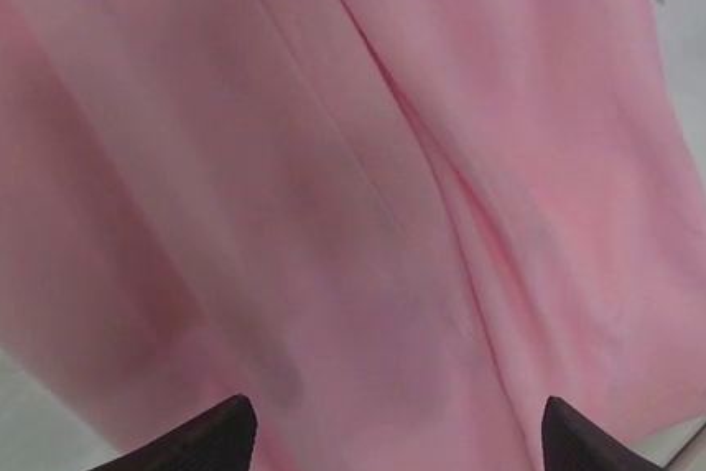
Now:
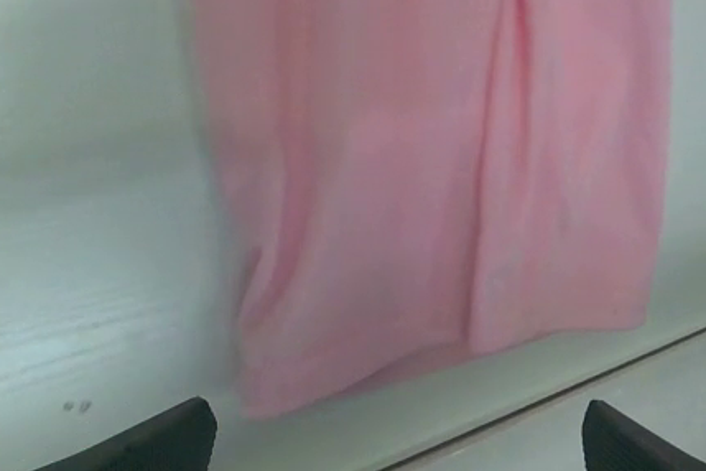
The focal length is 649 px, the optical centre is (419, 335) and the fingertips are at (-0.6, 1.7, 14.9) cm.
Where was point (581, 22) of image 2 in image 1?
[555, 154]
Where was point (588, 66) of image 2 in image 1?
[581, 191]
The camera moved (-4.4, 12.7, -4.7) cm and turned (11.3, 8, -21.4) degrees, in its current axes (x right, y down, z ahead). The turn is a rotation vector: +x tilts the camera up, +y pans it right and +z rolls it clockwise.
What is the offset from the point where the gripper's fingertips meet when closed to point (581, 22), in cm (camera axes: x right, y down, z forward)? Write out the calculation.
Match in image 1: (555, 154)
Lens distortion: small
With the camera's turn undone = (555, 154) rotated by (-11.3, -8, 21.4) degrees = (492, 328)
Parallax in y = 328 - 22 = 306 px
Pixels from centre = 328 - 335 = -7 px
Depth = (focal length * move down - pixels from centre * move ahead) / parallax = (649 * 12.7 - (-7) * (-4.7)) / 306 = (8242.3 - 32.9) / 306 = 8209.4 / 306 = 26.8 cm
Right of the camera ≈ 6.8 cm
Down from the camera ≈ -13.1 cm
Offset = (right, down, depth) - fingertips = (6.8, -13.1, 26.8) - (-0.6, 1.7, 14.9) = (7.4, -14.8, 11.9) cm
Between the fingers? no
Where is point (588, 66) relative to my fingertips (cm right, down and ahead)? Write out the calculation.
Match in image 1: (581, 191)
Lens distortion: small
With the camera's turn undone = (581, 191) rotated by (-11.3, -8, 21.4) degrees = (504, 370)
Parallax in y = 370 - 66 = 304 px
Pixels from centre = 370 - 335 = 35 px
Depth = (focal length * move down - pixels from centre * move ahead) / parallax = (649 * 12.7 - 35 * (-4.7)) / 304 = (8242.3 - (-164.5)) / 304 = 8406.8 / 304 = 27.7 cm
Right of the camera = (x - centre x) * depth / focal length = (588 - 419) * 27.7 / 649 = 7.2 cm
Down from the camera = (y - centre y) * depth / focal length = (66 - 335) * 27.7 / 649 = -11.5 cm
Offset = (right, down, depth) - fingertips = (7.2, -11.5, 27.7) - (-0.6, 1.7, 14.9) = (7.8, -13.2, 12.8) cm
Between the fingers? no
